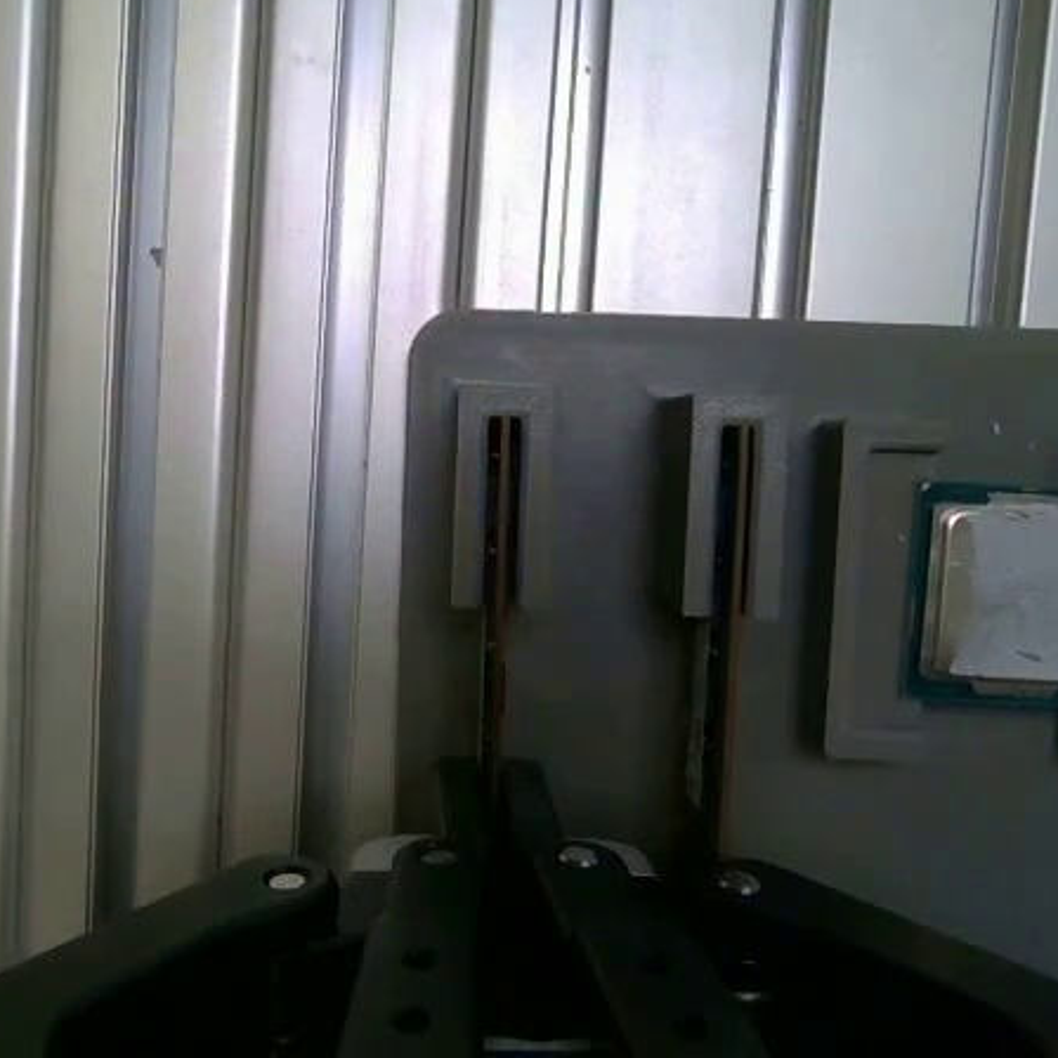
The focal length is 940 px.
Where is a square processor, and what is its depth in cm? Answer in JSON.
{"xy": [1021, 567], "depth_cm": 15.3}
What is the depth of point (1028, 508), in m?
0.152
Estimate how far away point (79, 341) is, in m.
0.173
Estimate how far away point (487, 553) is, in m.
0.160
